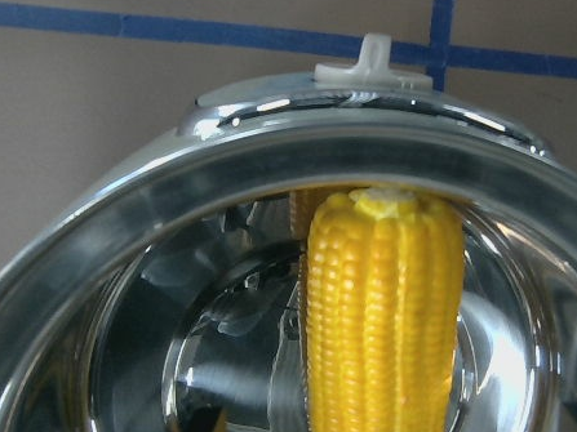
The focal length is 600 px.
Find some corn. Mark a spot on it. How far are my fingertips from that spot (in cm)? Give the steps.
Where the fingertips would meet: at (387, 423), depth ≈ 16.0 cm
Corn: at (385, 262), depth ≈ 18.7 cm
Ahead = object depth − fingertip depth = 18.7 − 16.0 = 2.7 cm
Right of the fingertips ≈ 0.1 cm
Down from the fingertips ≈ -4.1 cm
Straight-line distance = √(ahead² + right² + down²) = √(2.7² + 0.1² + (-4.1)²) = 4.9 cm
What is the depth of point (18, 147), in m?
0.265
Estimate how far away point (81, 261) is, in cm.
15.0
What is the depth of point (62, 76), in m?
0.262
